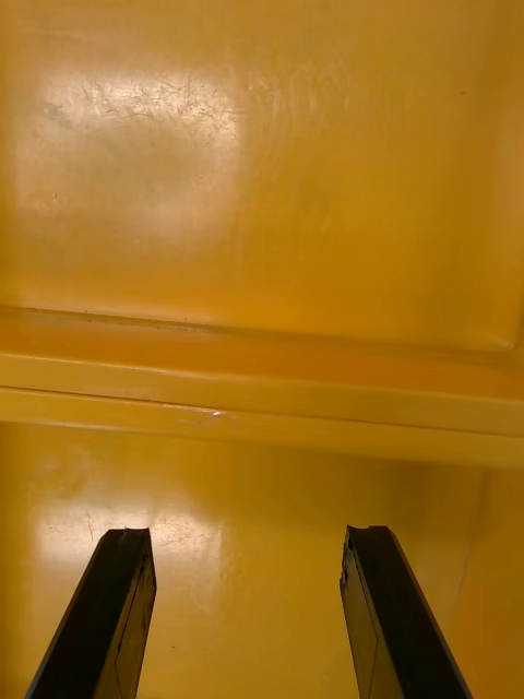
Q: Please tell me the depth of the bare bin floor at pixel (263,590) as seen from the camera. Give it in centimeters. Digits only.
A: 27.0
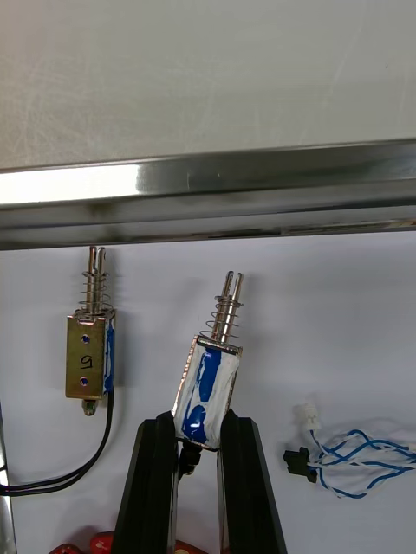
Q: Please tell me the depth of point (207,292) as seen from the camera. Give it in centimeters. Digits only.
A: 12.9
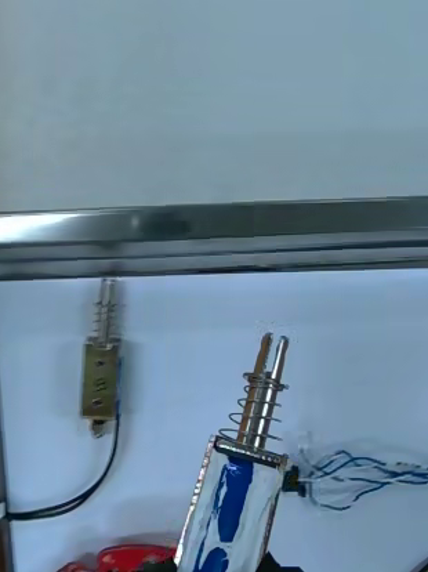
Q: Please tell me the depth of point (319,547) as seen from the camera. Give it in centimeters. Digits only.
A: 23.2
